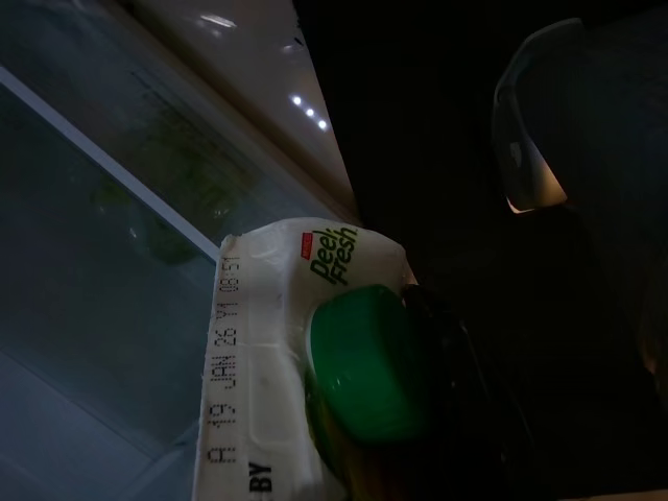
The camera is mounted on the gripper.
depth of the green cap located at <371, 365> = 2.7 in
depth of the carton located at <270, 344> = 3.0 in
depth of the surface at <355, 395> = 2.7 in
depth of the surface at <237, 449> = 2.6 in
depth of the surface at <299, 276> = 3.3 in
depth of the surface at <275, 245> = 3.5 in
